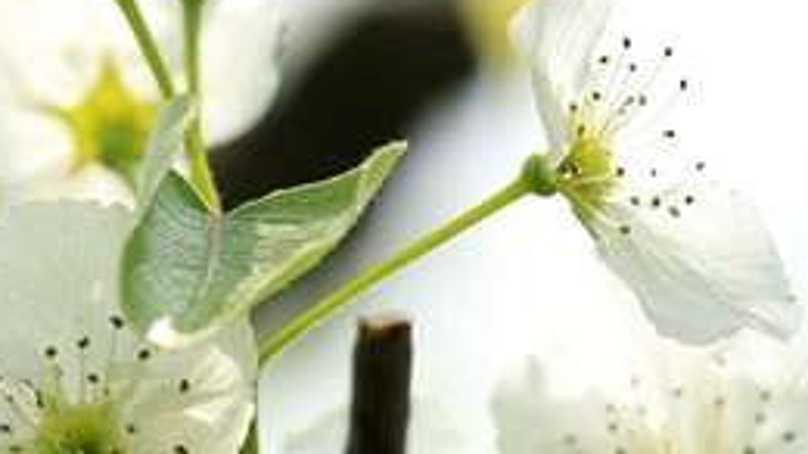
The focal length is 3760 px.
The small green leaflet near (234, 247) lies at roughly 23.2 centimetres from the camera.
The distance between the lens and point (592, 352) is 28.2 centimetres.
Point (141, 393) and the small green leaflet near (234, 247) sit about 2.6 centimetres from each other.
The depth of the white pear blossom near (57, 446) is 26.1 centimetres.
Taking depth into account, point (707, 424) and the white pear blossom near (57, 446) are 5.4 centimetres apart.
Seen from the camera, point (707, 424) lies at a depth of 28.4 centimetres.
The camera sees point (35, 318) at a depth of 25.5 centimetres.
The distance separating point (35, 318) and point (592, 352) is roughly 4.9 centimetres.
